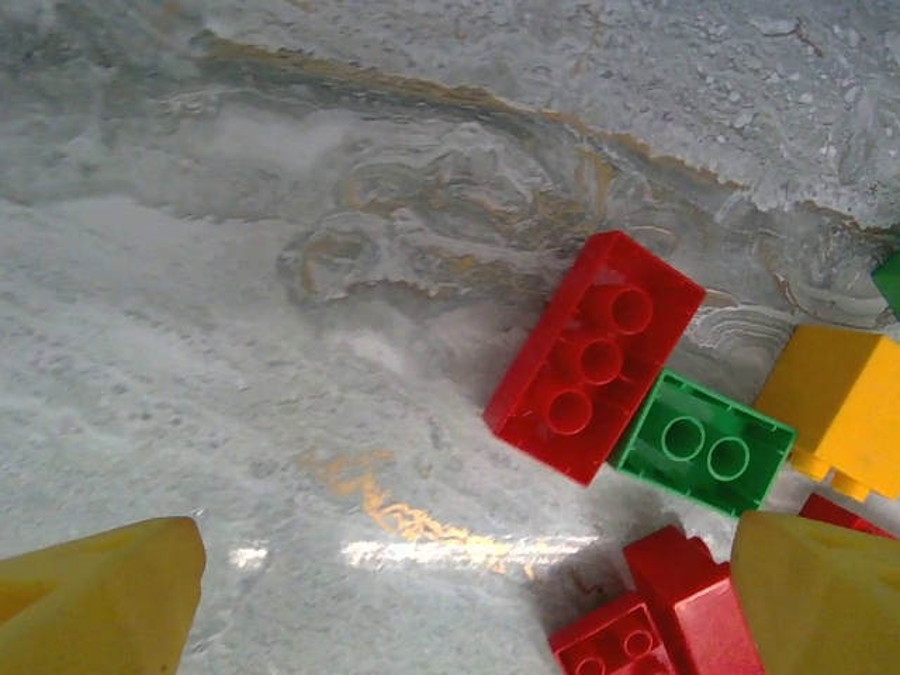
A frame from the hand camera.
1. Explaining to a person looking back at the camera: is the yellow brick at [833, 386] on their left or right relative to the green brick at [695, 443]?
Left.
2. With the camera turning rightward, would whatever is at the centre of the current view leave the shot earlier or later than the yellow brick at [833, 386]?
Earlier.
